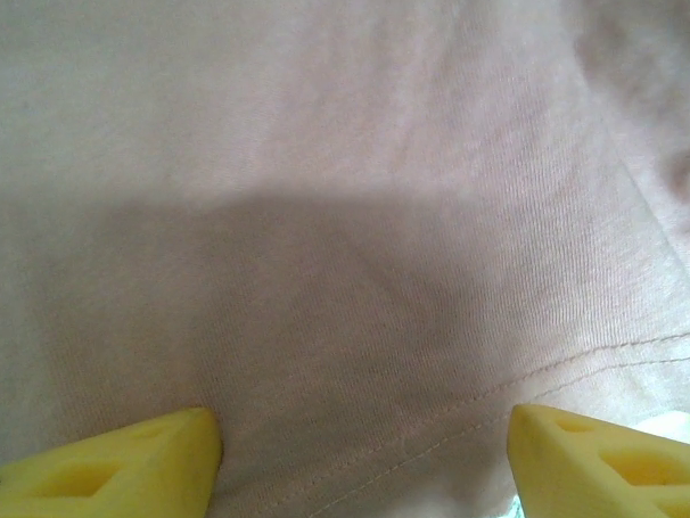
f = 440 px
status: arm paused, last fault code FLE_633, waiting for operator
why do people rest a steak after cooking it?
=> so it keeps its juices
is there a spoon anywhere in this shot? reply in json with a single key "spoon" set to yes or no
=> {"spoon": "no"}
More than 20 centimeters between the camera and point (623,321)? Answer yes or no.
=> No
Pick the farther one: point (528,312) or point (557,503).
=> Point (528,312)
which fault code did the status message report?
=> FLE_633
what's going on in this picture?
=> A close-up of pale pinkish fabric with a stitched line running across it, with the gripper's two yellow fingers poking in at the bottom corners.
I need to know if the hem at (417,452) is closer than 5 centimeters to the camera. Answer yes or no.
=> No
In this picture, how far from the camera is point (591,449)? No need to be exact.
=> 7 centimeters
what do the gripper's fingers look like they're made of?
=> They look like they're made of plastic.
